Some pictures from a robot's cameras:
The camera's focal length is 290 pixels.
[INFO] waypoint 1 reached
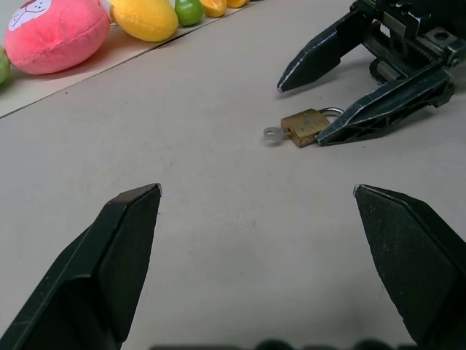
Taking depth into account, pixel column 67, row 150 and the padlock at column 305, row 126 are 16 centimeters apart.
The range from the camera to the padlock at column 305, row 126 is 18 centimeters.
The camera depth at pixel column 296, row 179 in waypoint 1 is 16 centimeters.
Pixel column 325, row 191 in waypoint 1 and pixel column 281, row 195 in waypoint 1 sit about 2 centimeters from each other.
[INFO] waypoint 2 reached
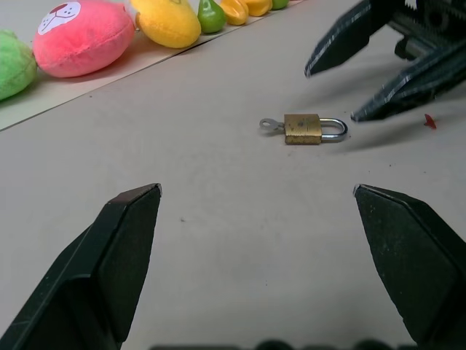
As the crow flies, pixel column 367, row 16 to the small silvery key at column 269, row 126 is 9 centimeters.
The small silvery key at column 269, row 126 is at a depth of 20 centimeters.
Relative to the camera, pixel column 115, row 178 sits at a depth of 18 centimeters.
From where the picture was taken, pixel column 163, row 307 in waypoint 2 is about 12 centimeters away.
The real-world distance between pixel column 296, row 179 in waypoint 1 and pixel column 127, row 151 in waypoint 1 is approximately 11 centimeters.
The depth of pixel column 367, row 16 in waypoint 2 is 18 centimeters.
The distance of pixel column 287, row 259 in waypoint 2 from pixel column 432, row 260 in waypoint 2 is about 7 centimeters.
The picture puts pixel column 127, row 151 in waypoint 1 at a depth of 19 centimeters.
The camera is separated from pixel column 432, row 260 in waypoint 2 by 7 centimeters.
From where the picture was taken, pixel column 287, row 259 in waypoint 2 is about 13 centimeters away.
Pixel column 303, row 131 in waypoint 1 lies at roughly 17 centimeters from the camera.
